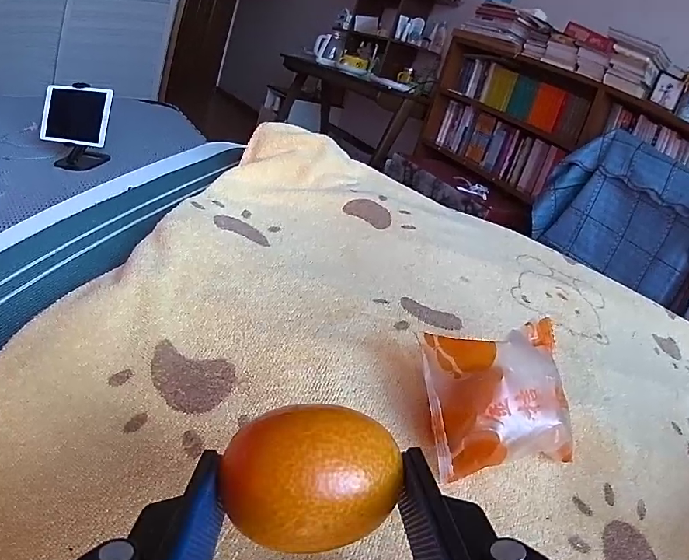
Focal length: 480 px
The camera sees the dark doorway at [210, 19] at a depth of 186 in.
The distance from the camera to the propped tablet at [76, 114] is 46 in.
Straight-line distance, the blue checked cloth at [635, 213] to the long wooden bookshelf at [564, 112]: 24 in.
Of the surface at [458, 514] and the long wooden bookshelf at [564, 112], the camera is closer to the surface at [458, 514].
